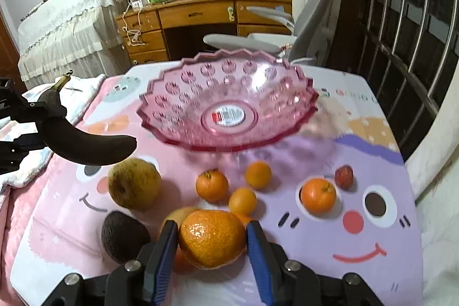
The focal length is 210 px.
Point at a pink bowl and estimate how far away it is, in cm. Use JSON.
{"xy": [228, 106], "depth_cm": 36.7}
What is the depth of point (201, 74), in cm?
38.4
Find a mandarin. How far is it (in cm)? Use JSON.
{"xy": [211, 237], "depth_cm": 10.9}
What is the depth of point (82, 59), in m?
1.268
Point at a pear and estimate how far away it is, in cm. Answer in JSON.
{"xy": [134, 184], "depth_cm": 24.0}
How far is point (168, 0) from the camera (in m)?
1.024
